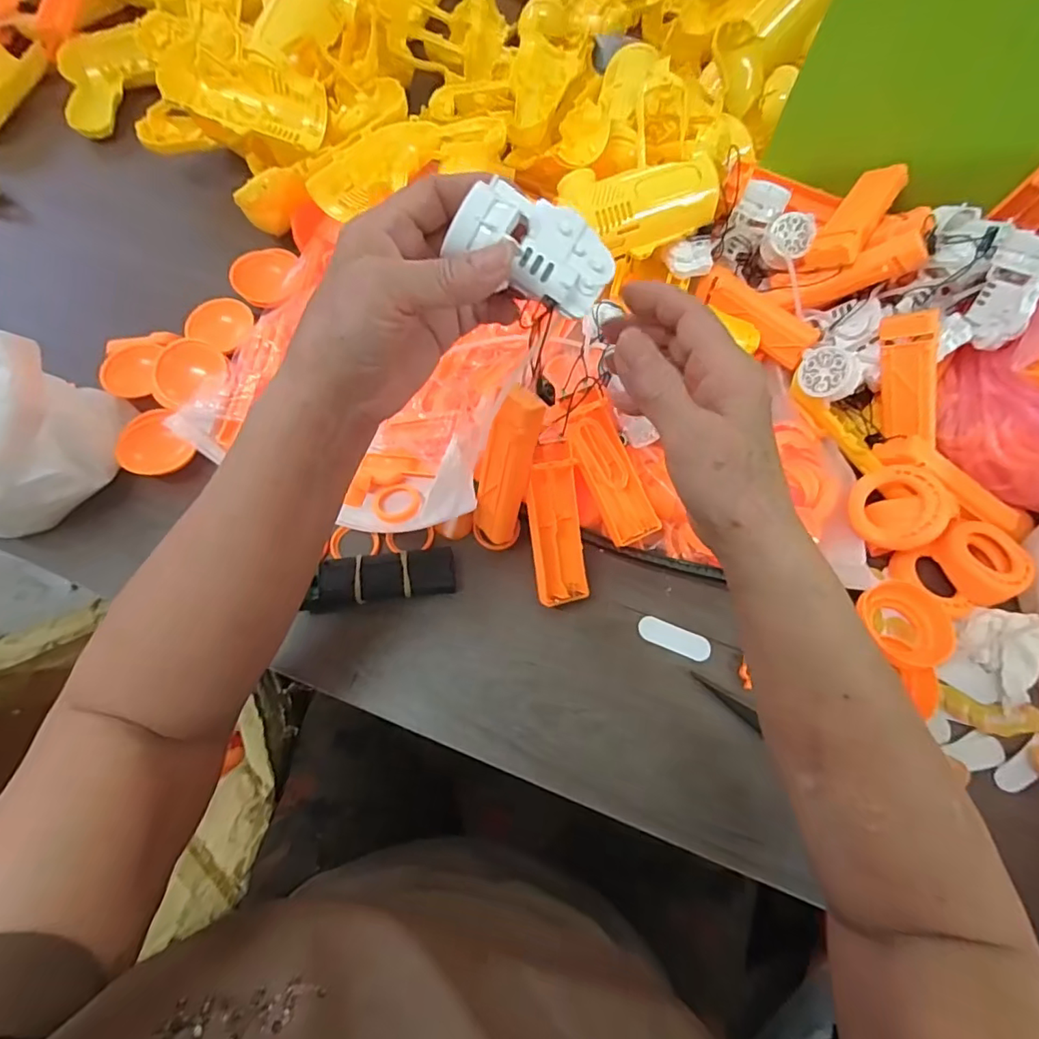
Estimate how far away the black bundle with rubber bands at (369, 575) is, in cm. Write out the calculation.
Edge pixels: (306, 594), (456, 572)
Real span ≈ 10.7 cm
Apparent span = √((456 - 306)² + (594 - 572)²) = 152 px
Focal length ≈ 550 px
Distance = focal length · real span / apparent span = 550 · 10.7 / 152 = 38.7 cm
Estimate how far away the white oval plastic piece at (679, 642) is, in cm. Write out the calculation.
Edge pixels: (637, 624), (711, 654)
Real span ≈ 5.6 cm
Apparent span = √((711 - 637)² + (654 - 624)²) = 80 px
Distance = focal length · real span / apparent span = 550 · 5.6 / 80 = 38.5 cm
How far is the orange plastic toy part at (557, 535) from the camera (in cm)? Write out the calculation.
Edge pixels: (543, 444), (563, 605)
Real span ≈ 11.2 cm
Apparent span = √((563 - 543)² + (605 - 444)²) = 162 px
Distance = focal length · real span / apparent span = 550 · 11.2 / 162 = 38.0 cm
